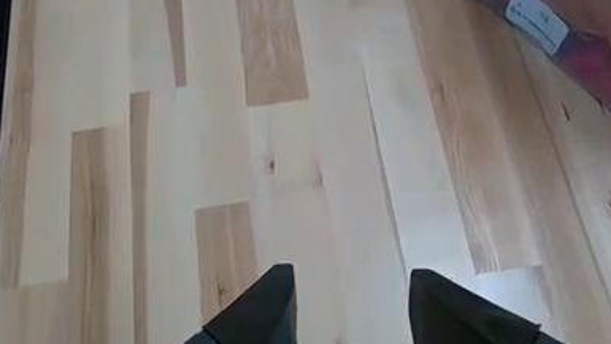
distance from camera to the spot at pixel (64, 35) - 418 millimeters
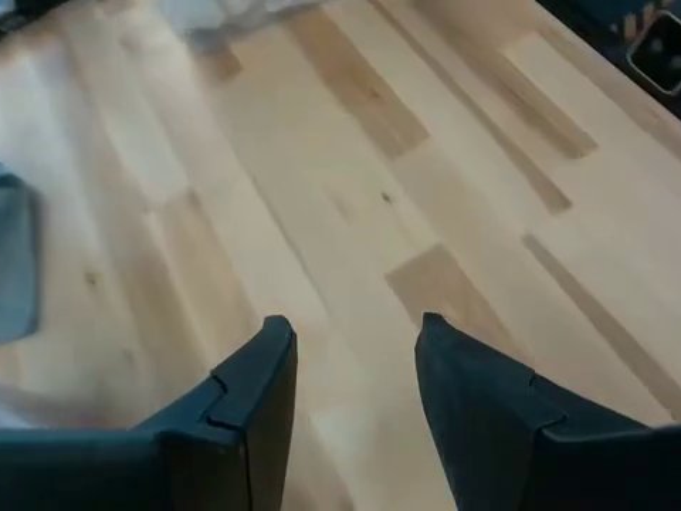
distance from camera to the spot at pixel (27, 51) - 448 millimeters
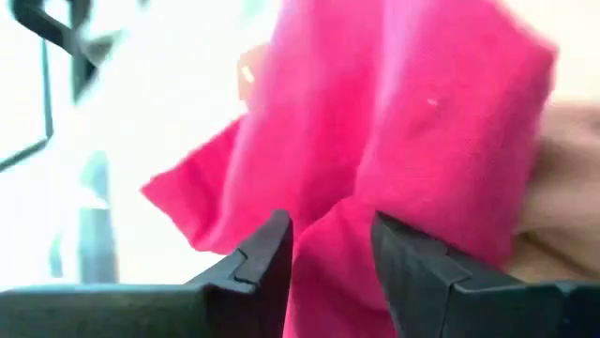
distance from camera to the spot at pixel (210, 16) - 294 millimeters
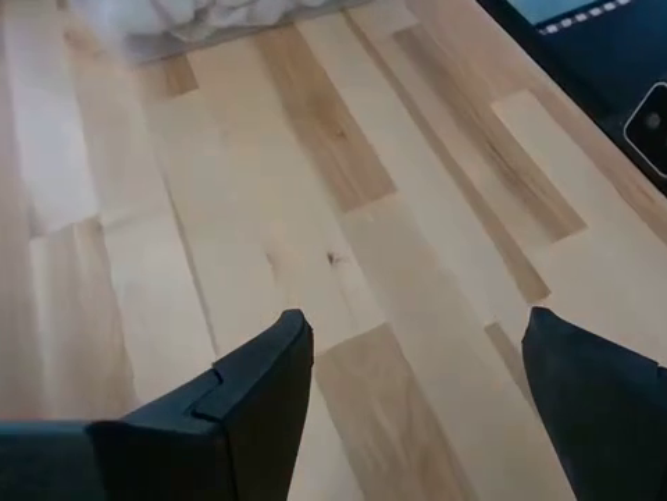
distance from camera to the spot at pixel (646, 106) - 242 millimeters
